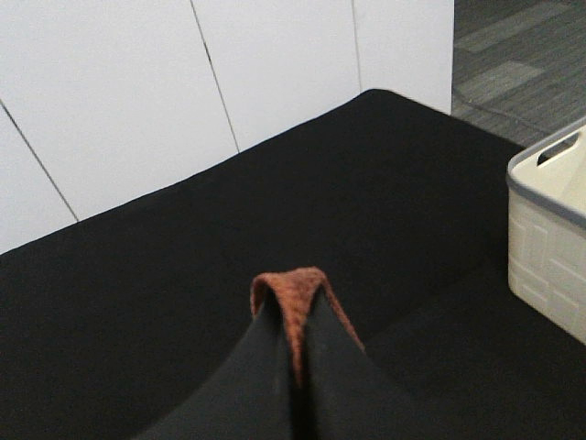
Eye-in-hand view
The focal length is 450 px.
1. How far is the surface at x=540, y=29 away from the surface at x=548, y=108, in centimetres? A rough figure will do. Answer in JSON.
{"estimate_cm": 107}
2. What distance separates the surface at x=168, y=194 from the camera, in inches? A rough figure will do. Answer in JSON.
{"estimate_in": 40}
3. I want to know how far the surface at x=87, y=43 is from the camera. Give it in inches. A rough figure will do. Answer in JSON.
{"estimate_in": 34}
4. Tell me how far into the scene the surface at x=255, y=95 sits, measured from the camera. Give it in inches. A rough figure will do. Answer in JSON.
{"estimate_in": 43}
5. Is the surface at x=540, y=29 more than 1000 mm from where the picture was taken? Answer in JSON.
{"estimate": true}
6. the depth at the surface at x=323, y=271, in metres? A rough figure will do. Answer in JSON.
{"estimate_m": 0.75}
